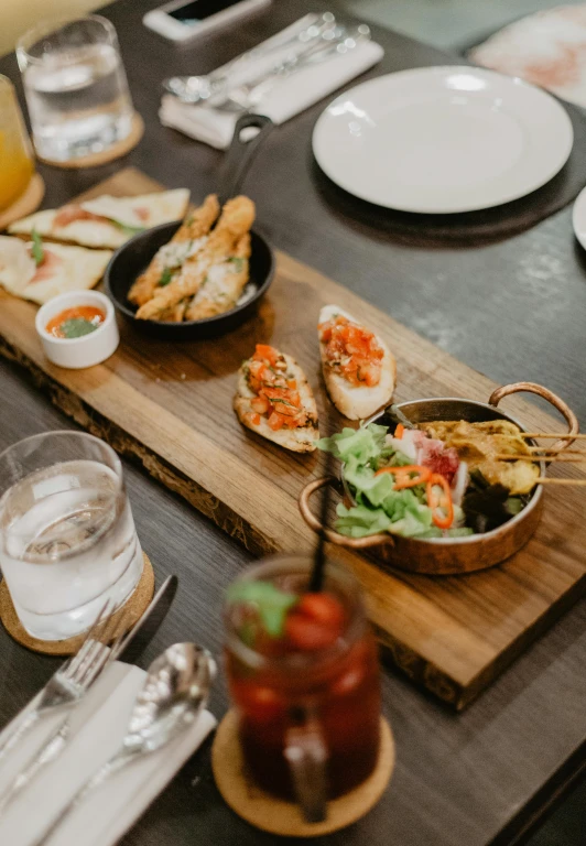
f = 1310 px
**If you stretched a string from the mason jar drink at <302, 679> straight to the round cork coaster at <289, 811>, how long would it be? Answer in cm. A rough figure will do.**
12 cm

**What's the depth of the copper serving pan in this frame? Answer in cm. A rough figure will do.**
79 cm

**which one closer to camera, the white napkin at <275, 98> or the mason jar drink at <302, 679>?**
the mason jar drink

